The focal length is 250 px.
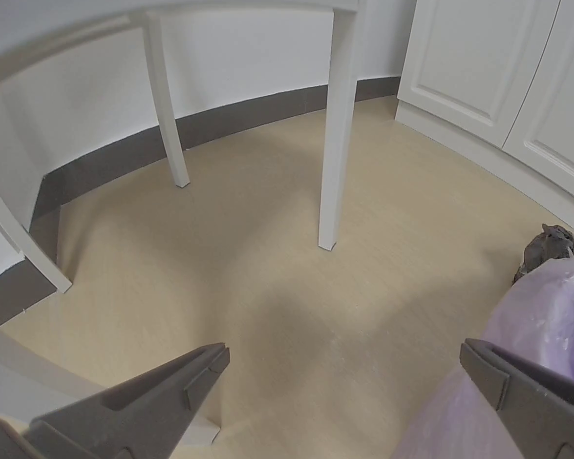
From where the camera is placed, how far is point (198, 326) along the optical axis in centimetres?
35.0

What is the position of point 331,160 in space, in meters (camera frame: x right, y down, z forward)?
(0.054, -0.088, 0.308)

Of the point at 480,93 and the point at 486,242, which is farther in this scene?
the point at 480,93

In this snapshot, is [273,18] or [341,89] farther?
[273,18]

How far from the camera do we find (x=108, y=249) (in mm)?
453

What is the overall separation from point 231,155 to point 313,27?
1.558 ft

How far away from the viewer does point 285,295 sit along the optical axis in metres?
0.378

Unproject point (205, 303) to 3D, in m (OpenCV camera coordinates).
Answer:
(-0.124, 0.110, 0.375)

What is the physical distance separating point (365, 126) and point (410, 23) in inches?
23.15

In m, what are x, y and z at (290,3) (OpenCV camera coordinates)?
(-0.005, -0.135, 0.120)

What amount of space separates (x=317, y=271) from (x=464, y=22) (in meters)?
0.751

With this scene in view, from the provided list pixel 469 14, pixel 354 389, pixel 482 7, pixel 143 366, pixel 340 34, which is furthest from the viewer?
pixel 469 14

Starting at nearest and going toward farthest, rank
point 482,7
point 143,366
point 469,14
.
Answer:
point 143,366
point 482,7
point 469,14

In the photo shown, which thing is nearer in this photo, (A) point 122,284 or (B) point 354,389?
(B) point 354,389

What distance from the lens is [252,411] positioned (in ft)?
0.886

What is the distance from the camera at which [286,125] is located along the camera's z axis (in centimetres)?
77.9

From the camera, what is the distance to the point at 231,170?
0.609 metres

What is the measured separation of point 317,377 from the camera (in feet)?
0.959

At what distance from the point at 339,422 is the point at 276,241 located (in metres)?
0.297

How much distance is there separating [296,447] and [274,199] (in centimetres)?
42.9

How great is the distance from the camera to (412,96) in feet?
2.292

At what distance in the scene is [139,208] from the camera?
1.741ft

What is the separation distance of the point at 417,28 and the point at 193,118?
71.2 cm
